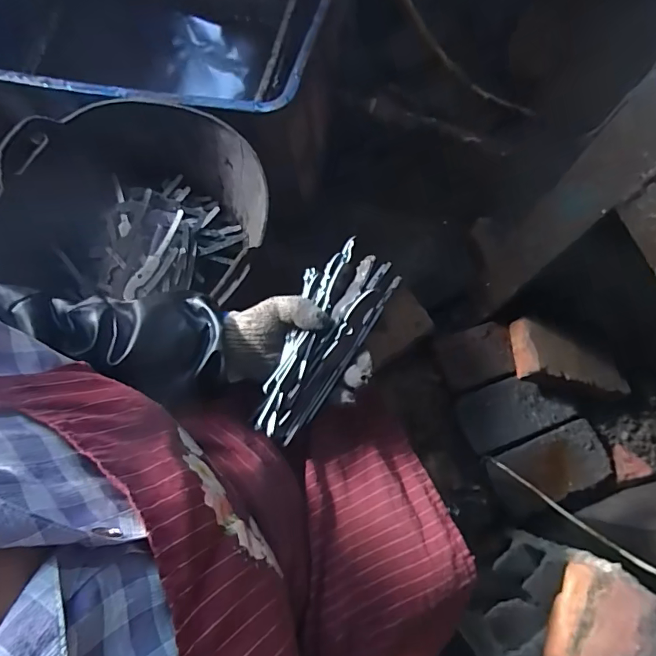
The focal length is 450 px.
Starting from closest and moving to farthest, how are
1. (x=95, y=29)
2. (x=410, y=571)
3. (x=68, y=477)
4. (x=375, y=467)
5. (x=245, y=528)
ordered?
(x=68, y=477), (x=245, y=528), (x=410, y=571), (x=375, y=467), (x=95, y=29)

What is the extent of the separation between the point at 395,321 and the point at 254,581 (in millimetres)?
694

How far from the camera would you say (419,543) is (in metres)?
0.422

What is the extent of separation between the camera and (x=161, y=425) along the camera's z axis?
1.024ft

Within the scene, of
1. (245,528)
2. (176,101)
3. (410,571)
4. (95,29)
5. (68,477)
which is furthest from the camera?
(95,29)

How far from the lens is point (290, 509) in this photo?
42.8cm

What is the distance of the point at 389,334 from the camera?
919 millimetres

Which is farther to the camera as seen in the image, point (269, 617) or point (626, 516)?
point (626, 516)

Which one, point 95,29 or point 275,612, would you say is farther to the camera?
point 95,29

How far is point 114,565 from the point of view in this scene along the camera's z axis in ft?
0.670

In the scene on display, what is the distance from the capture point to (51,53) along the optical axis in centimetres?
81.5

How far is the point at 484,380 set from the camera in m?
0.900

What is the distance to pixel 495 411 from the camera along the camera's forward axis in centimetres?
88.2

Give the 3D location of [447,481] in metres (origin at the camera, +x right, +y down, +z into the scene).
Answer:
(0.229, 0.294, 0.870)

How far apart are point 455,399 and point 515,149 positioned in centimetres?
51.8

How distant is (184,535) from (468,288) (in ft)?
2.620

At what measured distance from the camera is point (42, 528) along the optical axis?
176mm

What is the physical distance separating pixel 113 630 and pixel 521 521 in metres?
0.764

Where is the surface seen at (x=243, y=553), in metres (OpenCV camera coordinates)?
(-0.053, 0.140, 0.281)

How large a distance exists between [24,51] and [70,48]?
0.075 meters

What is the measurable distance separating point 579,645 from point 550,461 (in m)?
0.452

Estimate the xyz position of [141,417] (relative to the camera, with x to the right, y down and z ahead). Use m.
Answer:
(-0.125, 0.060, 0.304)

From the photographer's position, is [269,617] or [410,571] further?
[410,571]
